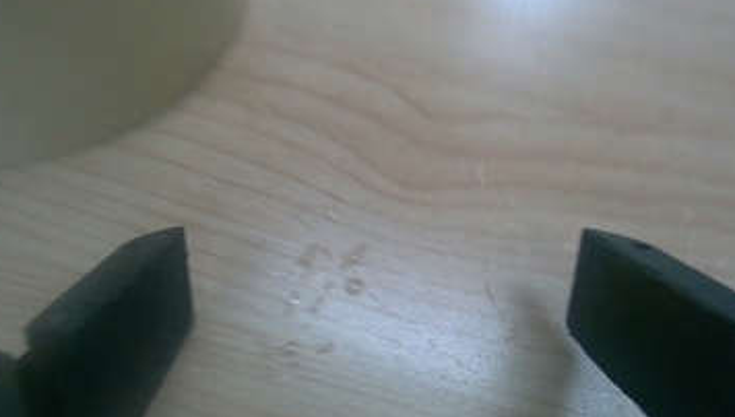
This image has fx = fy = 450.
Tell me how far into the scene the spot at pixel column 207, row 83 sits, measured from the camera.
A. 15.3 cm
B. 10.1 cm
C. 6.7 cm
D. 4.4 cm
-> A
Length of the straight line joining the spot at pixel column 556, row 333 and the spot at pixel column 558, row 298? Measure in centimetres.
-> 1.0 cm
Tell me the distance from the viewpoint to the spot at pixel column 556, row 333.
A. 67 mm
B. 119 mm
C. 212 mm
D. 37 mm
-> B
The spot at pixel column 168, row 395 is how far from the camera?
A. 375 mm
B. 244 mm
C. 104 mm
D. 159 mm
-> C
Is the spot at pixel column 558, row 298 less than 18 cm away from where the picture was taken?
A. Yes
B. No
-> A
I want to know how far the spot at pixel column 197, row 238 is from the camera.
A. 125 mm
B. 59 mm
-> A
